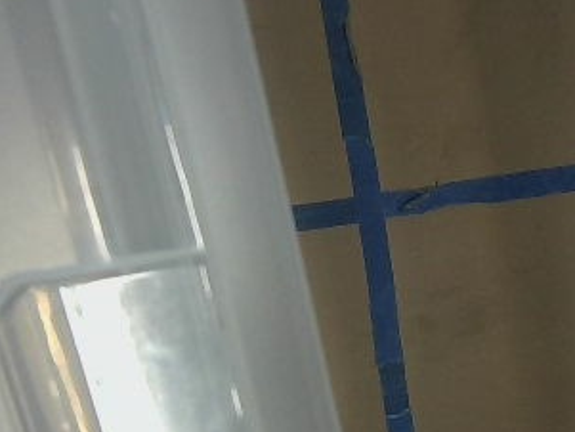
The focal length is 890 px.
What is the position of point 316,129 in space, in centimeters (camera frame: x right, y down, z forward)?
(1.0, -3.1, 32.1)

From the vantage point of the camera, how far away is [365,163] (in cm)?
32.2

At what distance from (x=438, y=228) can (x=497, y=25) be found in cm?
7.5

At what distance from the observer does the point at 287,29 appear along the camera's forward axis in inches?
12.36

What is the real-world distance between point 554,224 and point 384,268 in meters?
0.065

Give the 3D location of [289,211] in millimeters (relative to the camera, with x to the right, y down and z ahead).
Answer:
(1, -2, 328)

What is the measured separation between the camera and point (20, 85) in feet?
1.022

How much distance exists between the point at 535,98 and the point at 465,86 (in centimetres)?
2.6

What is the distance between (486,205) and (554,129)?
37mm

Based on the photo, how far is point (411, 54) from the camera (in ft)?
1.022

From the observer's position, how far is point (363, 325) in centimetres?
33.7

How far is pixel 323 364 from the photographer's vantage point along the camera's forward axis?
34.2 cm

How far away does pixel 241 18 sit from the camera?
0.314 meters

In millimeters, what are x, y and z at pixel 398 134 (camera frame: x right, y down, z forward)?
(40, -29, 319)

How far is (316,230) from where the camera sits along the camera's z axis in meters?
0.330

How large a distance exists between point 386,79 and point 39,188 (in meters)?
0.125

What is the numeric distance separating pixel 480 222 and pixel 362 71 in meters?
0.070

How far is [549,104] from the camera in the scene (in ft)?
1.019
